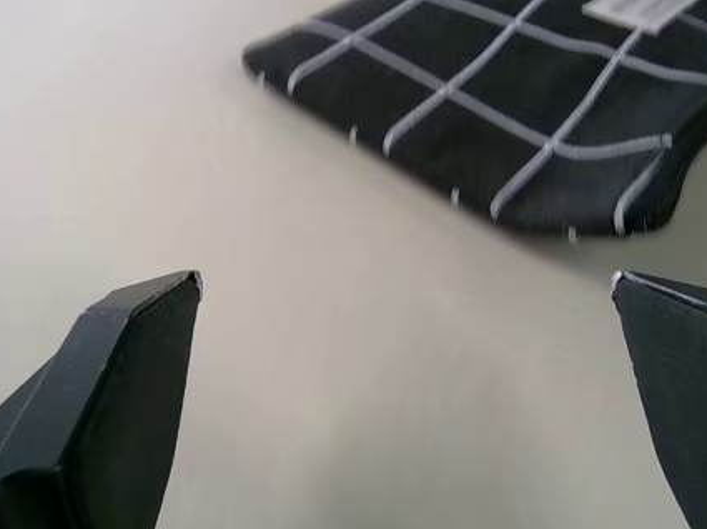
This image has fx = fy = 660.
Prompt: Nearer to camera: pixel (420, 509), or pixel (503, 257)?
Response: pixel (420, 509)

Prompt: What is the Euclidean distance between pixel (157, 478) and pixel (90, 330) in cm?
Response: about 2.1cm

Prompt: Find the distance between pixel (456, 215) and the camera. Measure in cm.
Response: about 19.1cm

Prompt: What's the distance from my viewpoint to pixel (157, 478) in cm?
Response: about 8.0cm

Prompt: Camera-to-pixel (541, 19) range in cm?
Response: about 23.2cm

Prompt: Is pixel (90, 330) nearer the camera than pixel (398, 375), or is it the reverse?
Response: pixel (90, 330)

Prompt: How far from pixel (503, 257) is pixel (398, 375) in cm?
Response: about 5.1cm

